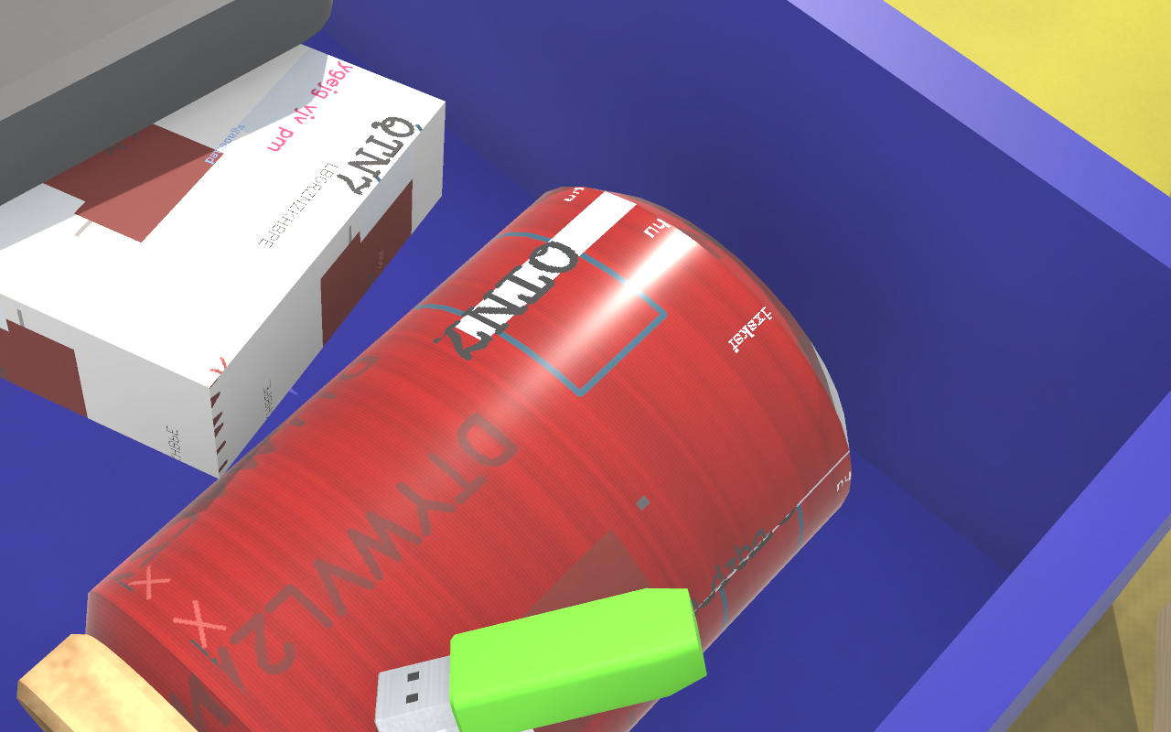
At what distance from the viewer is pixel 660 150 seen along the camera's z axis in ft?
1.163

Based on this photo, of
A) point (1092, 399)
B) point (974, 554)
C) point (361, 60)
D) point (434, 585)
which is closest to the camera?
point (434, 585)

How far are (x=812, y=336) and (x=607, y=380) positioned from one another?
0.079m

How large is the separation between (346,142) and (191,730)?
0.113m

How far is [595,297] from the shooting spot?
0.993 feet

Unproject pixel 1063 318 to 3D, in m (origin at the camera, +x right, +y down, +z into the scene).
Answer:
(0.080, -0.008, 0.296)

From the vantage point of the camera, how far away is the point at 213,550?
0.932ft

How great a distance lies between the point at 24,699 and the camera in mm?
285

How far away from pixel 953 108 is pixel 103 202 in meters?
0.146

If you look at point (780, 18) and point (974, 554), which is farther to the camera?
point (974, 554)

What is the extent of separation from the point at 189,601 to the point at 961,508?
0.165m

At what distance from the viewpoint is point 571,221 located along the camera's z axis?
0.317 m

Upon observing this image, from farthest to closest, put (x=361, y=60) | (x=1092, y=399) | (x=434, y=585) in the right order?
(x=361, y=60), (x=1092, y=399), (x=434, y=585)

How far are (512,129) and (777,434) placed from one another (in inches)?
4.79

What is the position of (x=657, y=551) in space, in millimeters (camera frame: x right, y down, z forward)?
(12, 31, 294)

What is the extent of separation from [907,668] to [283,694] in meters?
0.144

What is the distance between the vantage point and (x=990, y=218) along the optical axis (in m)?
0.291

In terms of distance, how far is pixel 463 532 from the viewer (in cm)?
28.2

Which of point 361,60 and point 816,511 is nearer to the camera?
point 816,511

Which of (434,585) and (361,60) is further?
(361,60)

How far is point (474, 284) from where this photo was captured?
31.4 centimetres

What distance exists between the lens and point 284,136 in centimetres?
32.5

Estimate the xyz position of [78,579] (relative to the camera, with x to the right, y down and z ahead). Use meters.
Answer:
(-0.104, 0.044, 0.364)
